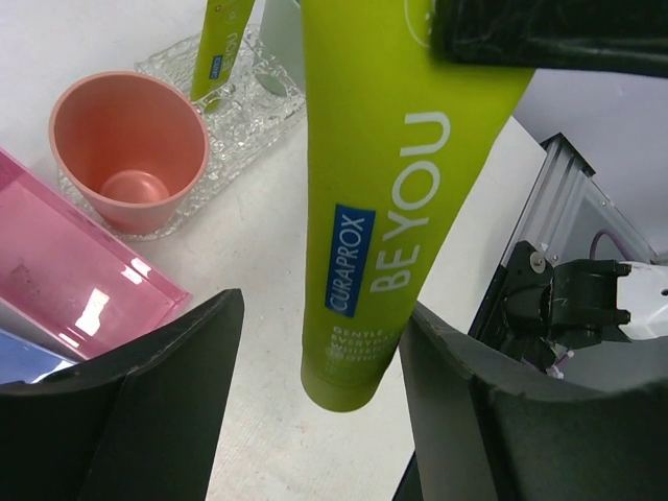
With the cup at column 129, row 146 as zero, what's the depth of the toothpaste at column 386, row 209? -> Approx. -245 mm
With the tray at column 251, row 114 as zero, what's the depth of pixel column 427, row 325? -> Approx. -313 mm
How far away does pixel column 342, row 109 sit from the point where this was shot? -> Approx. 66 mm
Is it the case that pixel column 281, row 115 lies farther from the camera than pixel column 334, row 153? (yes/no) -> Yes
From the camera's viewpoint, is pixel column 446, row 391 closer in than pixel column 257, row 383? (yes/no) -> Yes
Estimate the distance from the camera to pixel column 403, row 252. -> Approx. 90 mm
